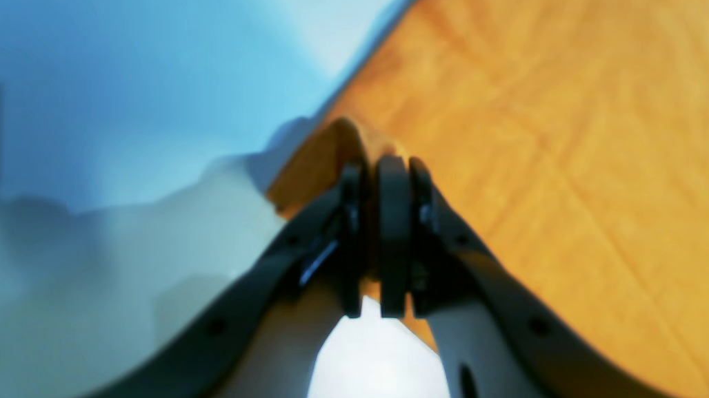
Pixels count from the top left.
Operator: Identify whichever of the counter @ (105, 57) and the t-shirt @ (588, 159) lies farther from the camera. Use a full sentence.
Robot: As for the counter @ (105, 57) and the t-shirt @ (588, 159), the farther away is the t-shirt.
